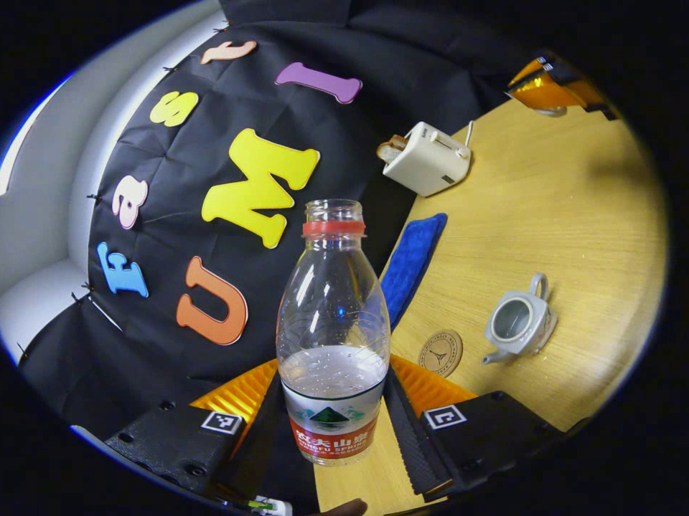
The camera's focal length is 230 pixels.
Tell me the distance between the camera and the spot at (401, 403). Report lengths in cm. A rough figure will do.
about 8 centimeters
hey which is further back, the spot at (408, 351) or the round brown coaster @ (441, 352)
the spot at (408, 351)
How far does the camera sit from the spot at (385, 233) in cm? A rough figure will do.
about 67 centimeters
distance from camera to the spot at (418, 180) in cm? A rough figure will do.
about 52 centimeters
How far away does the spot at (465, 309) sit from the point where this was shot in cm? A rough figure will do.
about 30 centimeters
For this image, is the spot at (437, 232) less than 71 centimeters away from the camera?
yes
Q: distance between the round brown coaster @ (441, 352) and the spot at (437, 232) in cm? A rough figure will do.
about 29 centimeters
